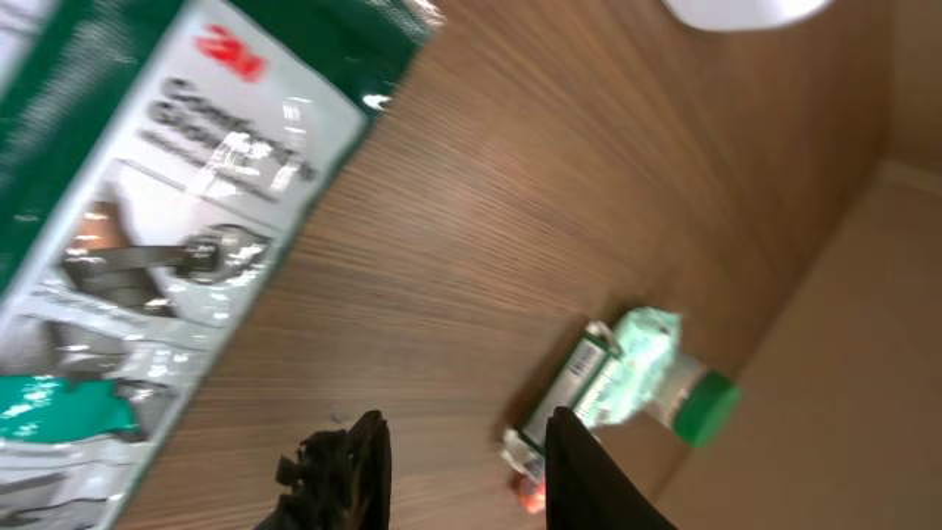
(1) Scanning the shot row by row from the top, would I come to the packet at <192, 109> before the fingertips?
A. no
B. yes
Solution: B.
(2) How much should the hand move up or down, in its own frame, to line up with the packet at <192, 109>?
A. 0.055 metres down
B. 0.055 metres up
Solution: B.
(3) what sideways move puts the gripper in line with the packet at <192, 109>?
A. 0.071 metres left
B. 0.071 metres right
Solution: A.
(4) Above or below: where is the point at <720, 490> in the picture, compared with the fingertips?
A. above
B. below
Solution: B.
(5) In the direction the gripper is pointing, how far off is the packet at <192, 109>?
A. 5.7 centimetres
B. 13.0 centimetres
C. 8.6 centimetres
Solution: A.
